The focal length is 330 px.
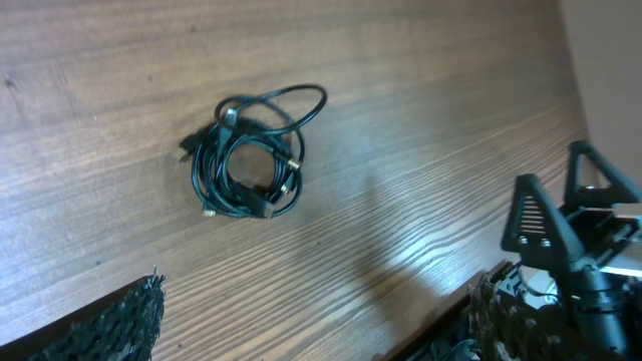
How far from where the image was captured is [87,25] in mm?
302

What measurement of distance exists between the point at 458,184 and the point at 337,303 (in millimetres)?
277

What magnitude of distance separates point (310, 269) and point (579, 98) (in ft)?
2.449

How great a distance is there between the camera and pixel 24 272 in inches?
10.67

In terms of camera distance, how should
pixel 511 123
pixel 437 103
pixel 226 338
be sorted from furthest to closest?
pixel 511 123, pixel 437 103, pixel 226 338

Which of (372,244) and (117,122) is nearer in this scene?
(117,122)

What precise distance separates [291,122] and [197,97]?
109 millimetres

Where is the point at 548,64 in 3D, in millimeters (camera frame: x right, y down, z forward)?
(476, -246, 676)

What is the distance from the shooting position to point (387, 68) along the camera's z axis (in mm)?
470

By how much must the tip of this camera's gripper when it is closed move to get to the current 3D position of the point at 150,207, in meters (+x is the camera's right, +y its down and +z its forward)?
(-0.167, -0.009, 0.223)

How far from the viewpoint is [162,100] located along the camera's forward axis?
12.91 inches

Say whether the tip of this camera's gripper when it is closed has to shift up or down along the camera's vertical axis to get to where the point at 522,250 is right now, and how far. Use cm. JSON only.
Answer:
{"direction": "down", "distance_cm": 3.2}

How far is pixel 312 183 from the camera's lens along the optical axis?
403mm

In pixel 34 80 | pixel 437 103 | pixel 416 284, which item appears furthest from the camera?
pixel 437 103

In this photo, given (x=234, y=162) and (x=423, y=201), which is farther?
(x=423, y=201)

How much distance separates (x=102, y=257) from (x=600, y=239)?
0.460 meters

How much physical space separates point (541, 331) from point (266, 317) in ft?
1.118

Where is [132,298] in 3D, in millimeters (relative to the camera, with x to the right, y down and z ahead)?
(-47, 29, 81)

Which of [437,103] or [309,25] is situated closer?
[309,25]

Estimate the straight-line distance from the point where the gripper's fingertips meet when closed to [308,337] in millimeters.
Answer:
332

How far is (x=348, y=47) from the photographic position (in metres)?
0.440

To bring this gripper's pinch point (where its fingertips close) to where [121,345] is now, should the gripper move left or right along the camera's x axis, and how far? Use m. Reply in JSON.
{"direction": "left", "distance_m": 0.049}

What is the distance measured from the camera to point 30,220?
0.901 feet

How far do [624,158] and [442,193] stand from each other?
0.514 m

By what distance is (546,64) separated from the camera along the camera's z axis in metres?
0.672

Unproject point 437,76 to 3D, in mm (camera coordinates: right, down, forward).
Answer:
(186, -167, 517)

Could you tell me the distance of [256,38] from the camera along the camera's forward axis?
379 millimetres
